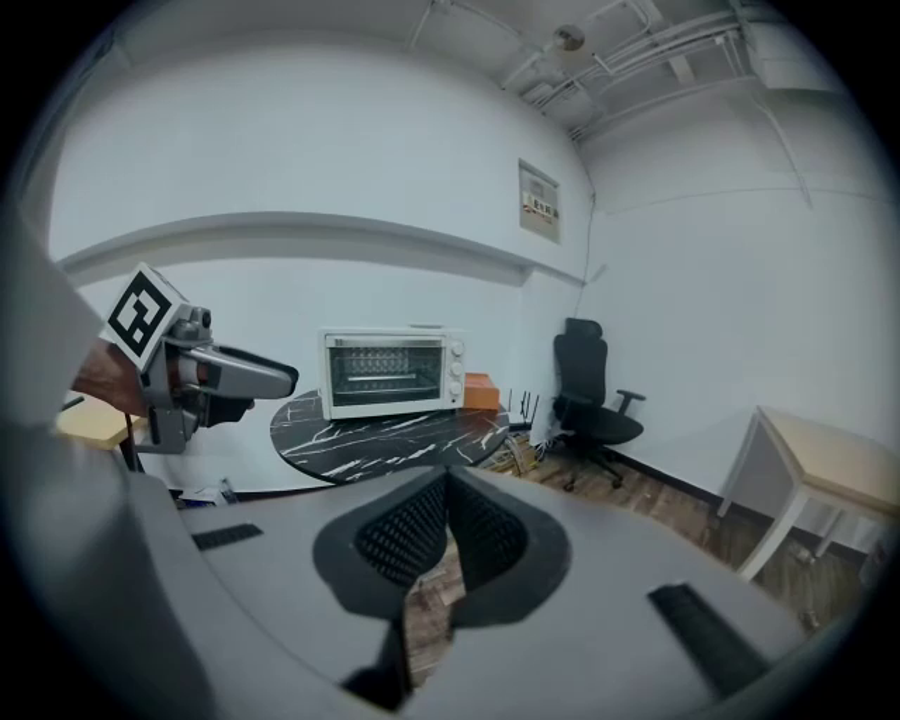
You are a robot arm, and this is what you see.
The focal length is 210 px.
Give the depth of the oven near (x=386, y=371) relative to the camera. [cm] 57.5 centimeters
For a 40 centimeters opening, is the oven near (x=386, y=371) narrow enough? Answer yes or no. yes
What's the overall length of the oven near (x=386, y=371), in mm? 400 millimeters
